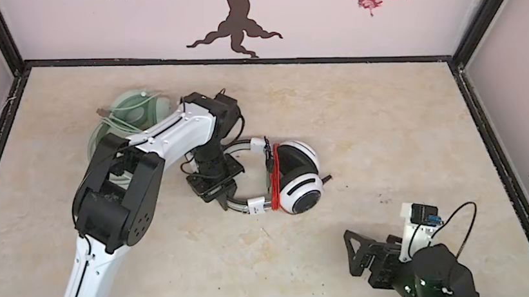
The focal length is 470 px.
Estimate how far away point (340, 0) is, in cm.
115.3
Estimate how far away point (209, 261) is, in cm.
90.2
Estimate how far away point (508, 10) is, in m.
1.103
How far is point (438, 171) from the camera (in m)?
1.021
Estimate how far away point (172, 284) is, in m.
0.873
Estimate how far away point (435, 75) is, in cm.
121.8
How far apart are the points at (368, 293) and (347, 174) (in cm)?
25.2
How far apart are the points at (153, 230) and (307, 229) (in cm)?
31.0
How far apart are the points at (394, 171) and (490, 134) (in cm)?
31.6
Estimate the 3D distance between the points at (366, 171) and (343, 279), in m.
0.250
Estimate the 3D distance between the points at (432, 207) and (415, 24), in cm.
64.9
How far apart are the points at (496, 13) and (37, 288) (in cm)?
118.1
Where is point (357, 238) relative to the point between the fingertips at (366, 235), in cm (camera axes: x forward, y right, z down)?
-6.9, -3.6, -1.4
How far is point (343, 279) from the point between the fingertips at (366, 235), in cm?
12.0
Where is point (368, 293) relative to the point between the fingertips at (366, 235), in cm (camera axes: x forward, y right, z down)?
4.2, 1.7, 11.9
